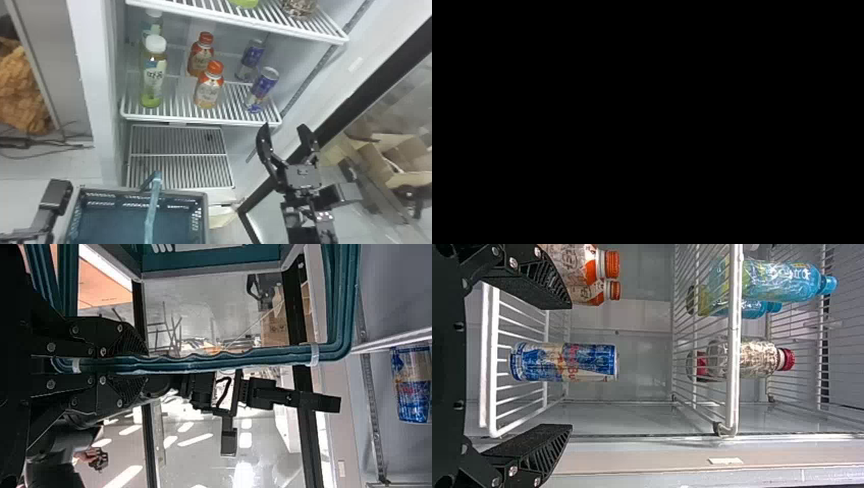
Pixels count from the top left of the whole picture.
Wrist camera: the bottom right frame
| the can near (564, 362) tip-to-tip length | 0.135 m |
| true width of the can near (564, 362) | 0.052 m |
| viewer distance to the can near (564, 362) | 0.284 m |
